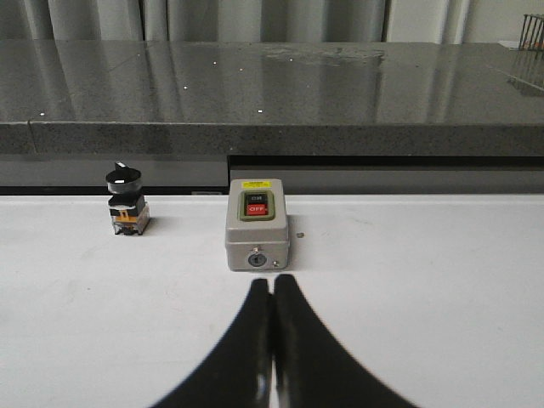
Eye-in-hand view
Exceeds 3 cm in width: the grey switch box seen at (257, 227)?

yes

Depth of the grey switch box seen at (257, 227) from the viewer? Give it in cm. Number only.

37.5

